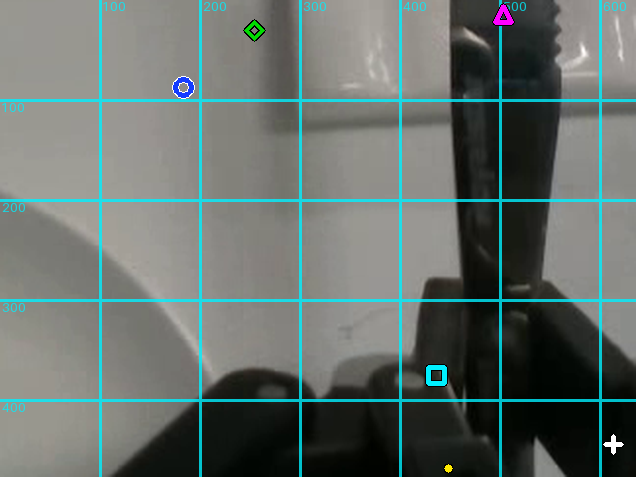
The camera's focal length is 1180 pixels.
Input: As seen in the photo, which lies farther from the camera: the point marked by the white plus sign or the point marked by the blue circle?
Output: The point marked by the blue circle
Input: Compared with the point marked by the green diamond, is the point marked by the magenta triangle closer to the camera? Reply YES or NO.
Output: YES
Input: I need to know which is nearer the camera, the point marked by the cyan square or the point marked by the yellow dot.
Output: The point marked by the yellow dot
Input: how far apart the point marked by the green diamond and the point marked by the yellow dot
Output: About 18.6 centimetres
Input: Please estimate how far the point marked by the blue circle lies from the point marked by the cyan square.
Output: About 15.5 centimetres
